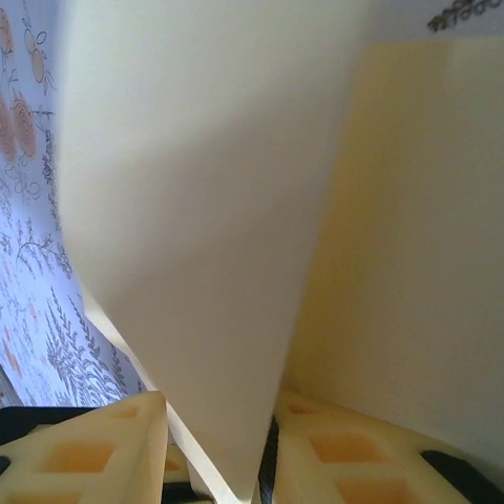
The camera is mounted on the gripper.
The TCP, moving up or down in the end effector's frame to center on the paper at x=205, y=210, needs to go 4cm up.
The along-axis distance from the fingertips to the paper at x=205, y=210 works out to 2cm.
